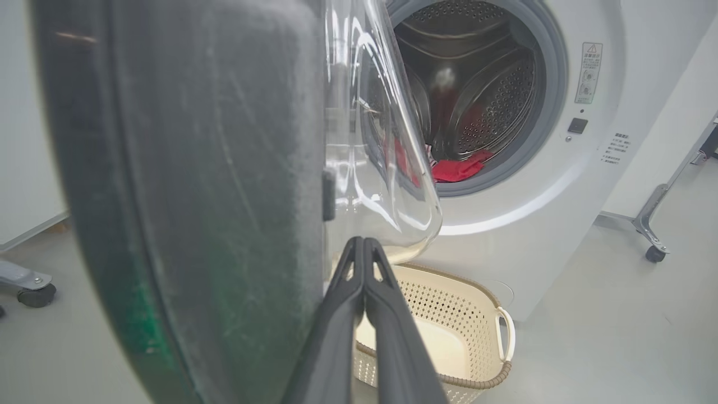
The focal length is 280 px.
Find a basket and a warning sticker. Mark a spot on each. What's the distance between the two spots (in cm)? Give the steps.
Basket: at (457, 310), depth ≈ 58.8 cm
Warning sticker: at (592, 48), depth ≈ 34.9 cm
Offset across the image ≈ 43.8 cm
Depth offset = 58.8 - 34.9 = 23.9 cm
Total distance = sqrt(offset across the image^2 + depth offset^2) = sqrt(43.8^2 + 23.9^2) = 49.9 cm
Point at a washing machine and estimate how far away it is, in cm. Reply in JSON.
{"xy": [544, 77], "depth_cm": 37.9}
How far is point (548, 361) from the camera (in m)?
0.585
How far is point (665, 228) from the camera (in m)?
1.132
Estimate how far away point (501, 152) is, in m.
0.462
